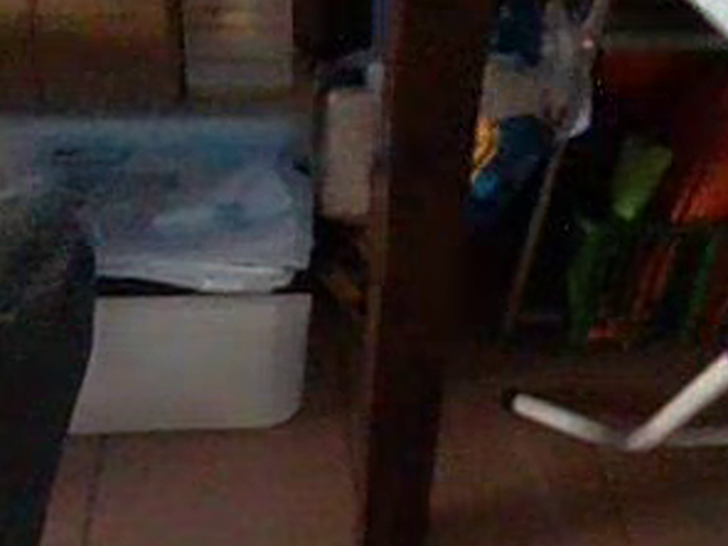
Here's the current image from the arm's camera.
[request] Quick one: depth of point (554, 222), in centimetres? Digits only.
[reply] 116
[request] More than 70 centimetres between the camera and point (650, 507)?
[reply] Yes
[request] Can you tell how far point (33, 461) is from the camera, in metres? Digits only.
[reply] 0.08
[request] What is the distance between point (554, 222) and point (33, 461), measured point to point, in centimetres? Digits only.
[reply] 111
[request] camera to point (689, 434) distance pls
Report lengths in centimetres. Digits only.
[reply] 96
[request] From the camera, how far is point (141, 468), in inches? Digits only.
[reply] 43
